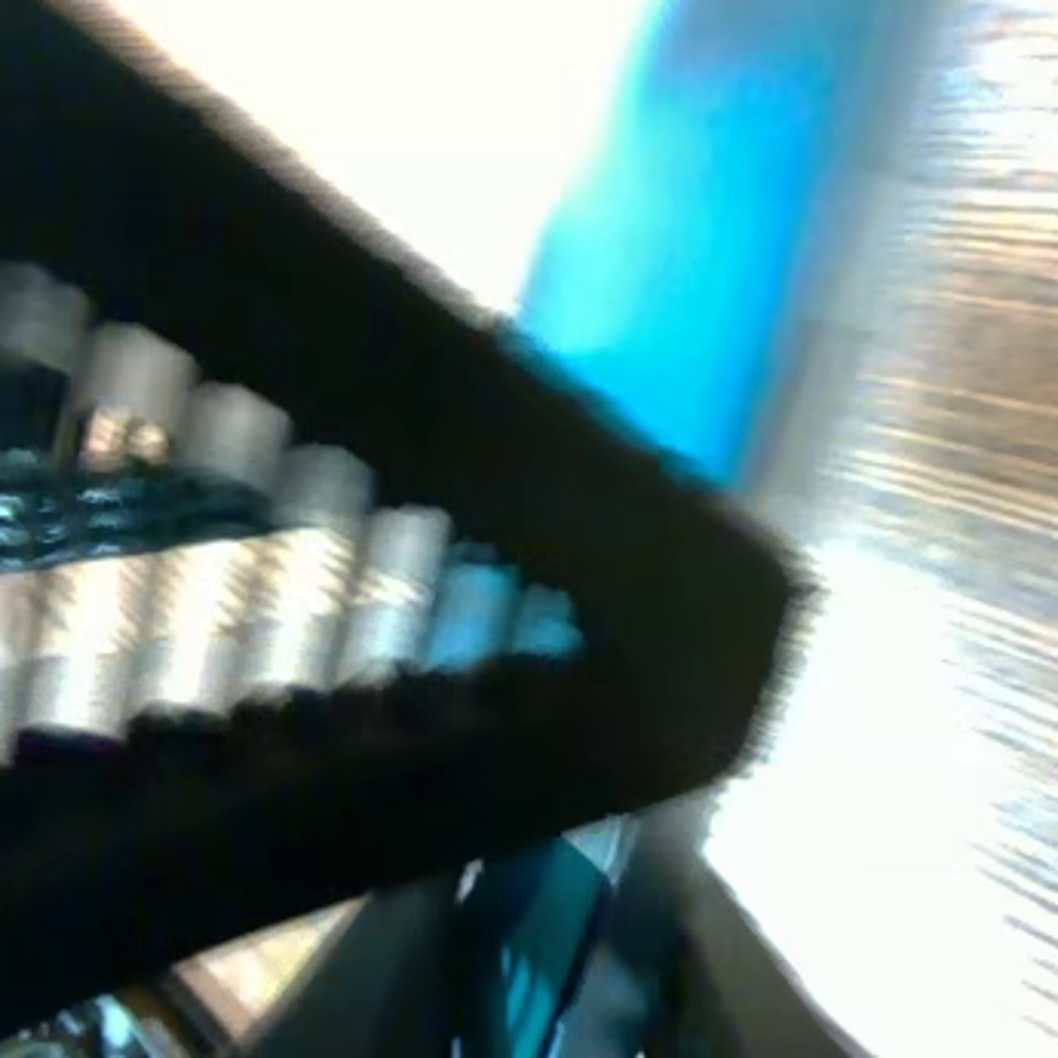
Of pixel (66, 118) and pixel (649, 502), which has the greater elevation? Pixel (66, 118)
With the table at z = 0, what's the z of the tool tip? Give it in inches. Roughly 4.0 inches
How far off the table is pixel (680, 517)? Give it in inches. Roughly 4.8 inches
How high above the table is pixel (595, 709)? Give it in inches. Roughly 4.9 inches
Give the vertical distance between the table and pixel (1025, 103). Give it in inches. Roughly 0.0 inches
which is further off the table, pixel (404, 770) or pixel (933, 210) Pixel (404, 770)
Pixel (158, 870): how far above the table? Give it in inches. Roughly 5.7 inches
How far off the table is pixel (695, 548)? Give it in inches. Roughly 4.7 inches
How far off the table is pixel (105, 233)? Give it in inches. Roughly 5.8 inches
